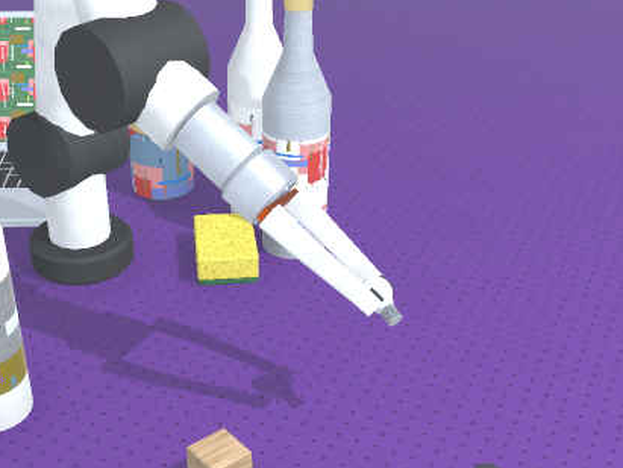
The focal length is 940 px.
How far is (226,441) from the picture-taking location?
2.548 feet

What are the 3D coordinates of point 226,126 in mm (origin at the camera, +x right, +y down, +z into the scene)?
(-72, -90, 798)

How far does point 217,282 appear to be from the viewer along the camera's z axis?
105.6 centimetres

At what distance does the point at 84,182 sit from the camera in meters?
1.016

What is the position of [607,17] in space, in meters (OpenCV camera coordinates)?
(0.582, -0.425, 1.941)

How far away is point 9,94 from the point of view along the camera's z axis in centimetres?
133.1

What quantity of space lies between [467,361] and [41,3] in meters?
0.542

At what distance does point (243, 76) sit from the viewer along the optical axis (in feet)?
3.605

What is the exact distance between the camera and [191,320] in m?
0.996

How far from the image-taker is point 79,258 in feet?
3.390

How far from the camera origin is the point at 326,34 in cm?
183.0
